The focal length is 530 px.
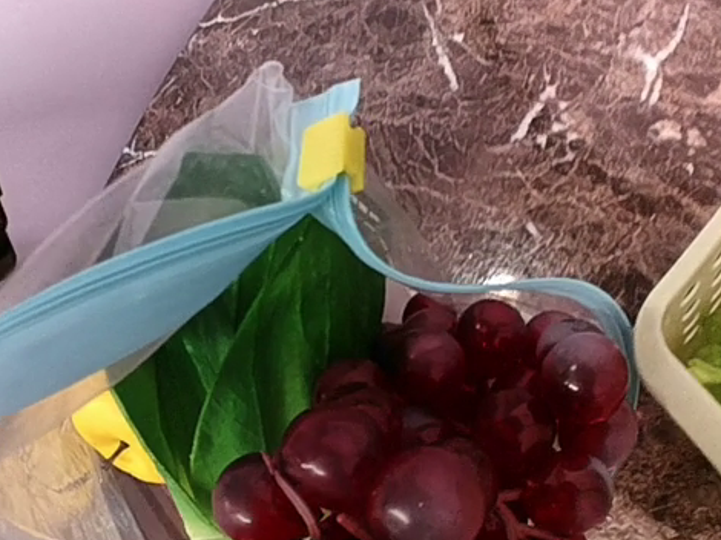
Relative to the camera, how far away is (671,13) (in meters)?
0.226

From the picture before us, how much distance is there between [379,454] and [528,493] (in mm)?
38

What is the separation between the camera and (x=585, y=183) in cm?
23.2

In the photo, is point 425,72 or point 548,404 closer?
point 548,404

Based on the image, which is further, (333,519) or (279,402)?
(279,402)

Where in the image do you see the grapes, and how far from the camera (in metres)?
(450,448), 0.085 metres

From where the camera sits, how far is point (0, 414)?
0.059 meters

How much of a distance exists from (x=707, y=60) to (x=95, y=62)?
0.553 meters

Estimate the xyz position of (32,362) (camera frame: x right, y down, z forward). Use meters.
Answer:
(-0.044, 0.012, 0.060)

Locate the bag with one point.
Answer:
[6,508]

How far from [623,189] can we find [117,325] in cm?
22.1

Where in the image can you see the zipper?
[83,327]

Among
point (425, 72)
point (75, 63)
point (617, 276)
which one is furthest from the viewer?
point (75, 63)

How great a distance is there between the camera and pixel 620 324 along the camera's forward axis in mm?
135

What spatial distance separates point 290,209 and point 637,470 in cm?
17.9

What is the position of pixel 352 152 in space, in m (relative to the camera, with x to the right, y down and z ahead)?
(-0.001, -0.021, 0.093)

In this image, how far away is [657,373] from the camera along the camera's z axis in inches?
4.67

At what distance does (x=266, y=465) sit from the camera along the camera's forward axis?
92mm

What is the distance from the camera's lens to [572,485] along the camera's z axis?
9.7 centimetres

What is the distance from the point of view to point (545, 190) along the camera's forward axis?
24.2cm
